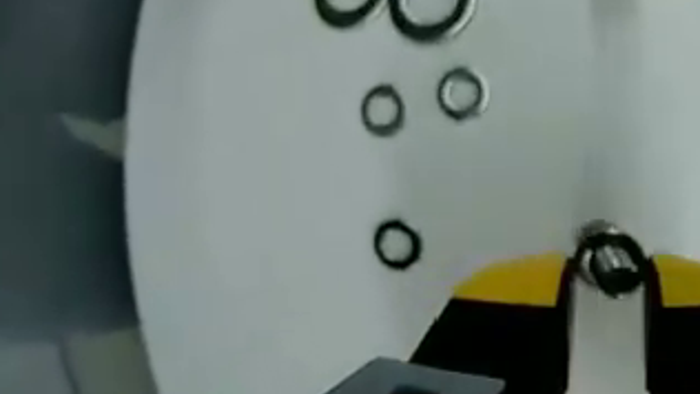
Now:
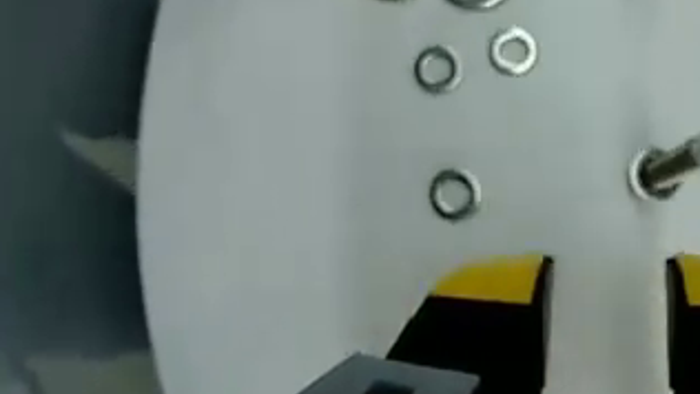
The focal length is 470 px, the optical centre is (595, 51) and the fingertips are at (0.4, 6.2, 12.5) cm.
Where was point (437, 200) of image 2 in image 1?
[383, 244]
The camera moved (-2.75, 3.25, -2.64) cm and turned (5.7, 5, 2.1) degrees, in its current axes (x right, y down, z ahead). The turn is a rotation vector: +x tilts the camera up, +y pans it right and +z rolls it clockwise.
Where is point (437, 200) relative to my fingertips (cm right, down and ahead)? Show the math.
Same point in image 1: (383, 244)
Lens distortion: too large to triangulate
Depth ≈ 15.7 cm
Right of the camera ≈ -5.7 cm
Down from the camera ≈ 5.4 cm
From the fingertips = (right, down, depth) - fingertips = (-5.7, 5.4, 15.7) - (0.4, 6.2, 12.5) = (-6.1, -0.8, 3.2) cm
Is that point where the fingertips would close? no
